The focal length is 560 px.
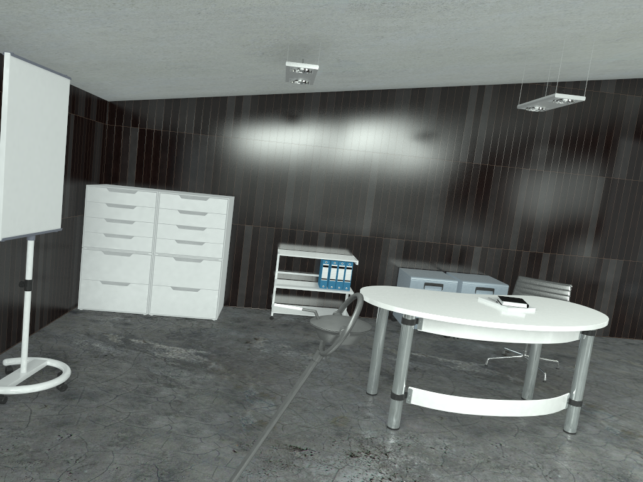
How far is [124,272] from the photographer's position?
5.17 meters

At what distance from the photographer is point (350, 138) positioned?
5754 millimetres

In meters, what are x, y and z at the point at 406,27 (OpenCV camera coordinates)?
(0.51, -1.29, 3.35)

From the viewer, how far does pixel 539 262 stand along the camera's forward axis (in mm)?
6058

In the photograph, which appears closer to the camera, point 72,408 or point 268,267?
point 72,408

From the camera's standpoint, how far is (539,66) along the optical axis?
16.1 ft

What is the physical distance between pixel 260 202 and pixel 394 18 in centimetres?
294

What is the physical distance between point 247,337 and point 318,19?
110 inches

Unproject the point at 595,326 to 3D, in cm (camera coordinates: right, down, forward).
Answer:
(159, 49, 324)

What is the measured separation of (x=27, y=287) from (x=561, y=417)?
11.5ft

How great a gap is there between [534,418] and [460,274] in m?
2.34

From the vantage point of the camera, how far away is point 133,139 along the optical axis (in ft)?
18.4

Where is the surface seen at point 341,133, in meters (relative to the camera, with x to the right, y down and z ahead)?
(0.20, -1.11, 5.74)

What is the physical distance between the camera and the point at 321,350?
3.52 ft

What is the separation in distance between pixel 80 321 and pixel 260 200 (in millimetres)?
2067

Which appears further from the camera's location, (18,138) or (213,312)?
(213,312)

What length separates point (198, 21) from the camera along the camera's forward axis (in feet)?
9.82

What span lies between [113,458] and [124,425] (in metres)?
0.35

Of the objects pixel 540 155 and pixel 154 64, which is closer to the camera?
pixel 154 64

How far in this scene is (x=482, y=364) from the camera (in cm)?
477

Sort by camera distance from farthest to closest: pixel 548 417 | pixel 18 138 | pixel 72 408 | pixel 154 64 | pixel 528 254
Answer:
1. pixel 528 254
2. pixel 154 64
3. pixel 548 417
4. pixel 72 408
5. pixel 18 138

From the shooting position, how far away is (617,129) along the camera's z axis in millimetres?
5940

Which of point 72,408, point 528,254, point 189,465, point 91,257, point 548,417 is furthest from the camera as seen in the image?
point 528,254
